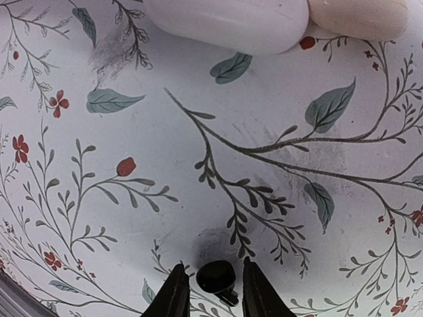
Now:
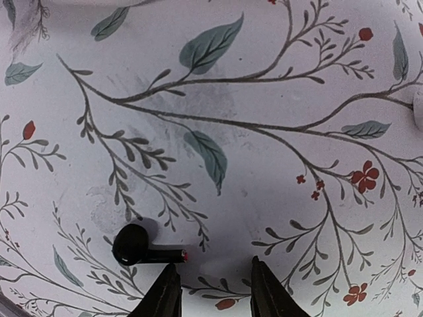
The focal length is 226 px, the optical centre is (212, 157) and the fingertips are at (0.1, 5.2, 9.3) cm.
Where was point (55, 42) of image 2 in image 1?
[161, 74]
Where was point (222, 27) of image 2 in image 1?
[340, 90]
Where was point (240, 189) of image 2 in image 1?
[339, 228]
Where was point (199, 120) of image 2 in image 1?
[318, 173]
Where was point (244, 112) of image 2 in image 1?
[351, 167]
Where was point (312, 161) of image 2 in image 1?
[390, 205]
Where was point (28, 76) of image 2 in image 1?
[124, 107]
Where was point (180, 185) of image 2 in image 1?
[295, 227]
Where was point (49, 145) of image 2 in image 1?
[156, 186]
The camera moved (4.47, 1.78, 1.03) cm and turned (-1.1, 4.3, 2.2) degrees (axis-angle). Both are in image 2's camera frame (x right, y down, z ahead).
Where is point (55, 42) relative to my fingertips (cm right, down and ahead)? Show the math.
Match in image 1: (161, 74)
Lens distortion: too large to triangulate
Depth ~ 8.0 cm
Right of the camera ~ -7.5 cm
Down from the camera ~ -5.5 cm
Offset = (right, down, depth) - fingertips = (-7.5, -5.5, 8.0) - (0.1, 5.2, 9.3) = (-7.6, -10.7, -1.3) cm
Between the fingers? no
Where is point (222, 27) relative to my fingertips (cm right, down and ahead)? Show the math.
Match in image 1: (340, 90)
Lens distortion: too large to triangulate
Depth ~ 7.9 cm
Right of the camera ~ 0.4 cm
Down from the camera ~ -5.1 cm
Offset = (right, down, depth) - fingertips = (0.4, -5.1, 7.9) - (0.1, 5.2, 9.3) = (0.3, -10.3, -1.4) cm
Between the fingers? no
